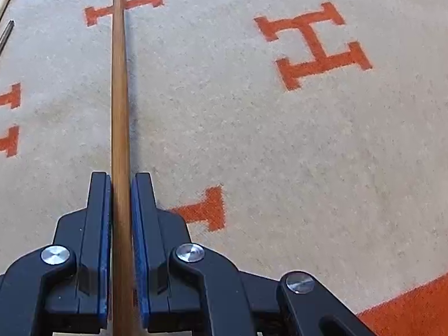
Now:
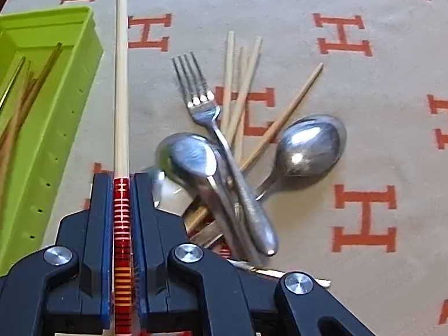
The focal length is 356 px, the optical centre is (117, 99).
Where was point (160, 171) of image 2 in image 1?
out of view
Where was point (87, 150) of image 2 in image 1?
out of view
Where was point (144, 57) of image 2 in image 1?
out of view
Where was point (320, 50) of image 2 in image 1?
out of view
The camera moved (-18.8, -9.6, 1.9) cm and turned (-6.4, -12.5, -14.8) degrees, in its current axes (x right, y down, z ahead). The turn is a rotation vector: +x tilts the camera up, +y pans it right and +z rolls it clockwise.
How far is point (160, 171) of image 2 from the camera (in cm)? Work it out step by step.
In image 1: out of view, so can't triangulate
Depth by eye ≈ 23.0 cm
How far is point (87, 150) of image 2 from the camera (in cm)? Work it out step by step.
In image 1: out of view, so can't triangulate
Depth by eye ≈ 27.8 cm
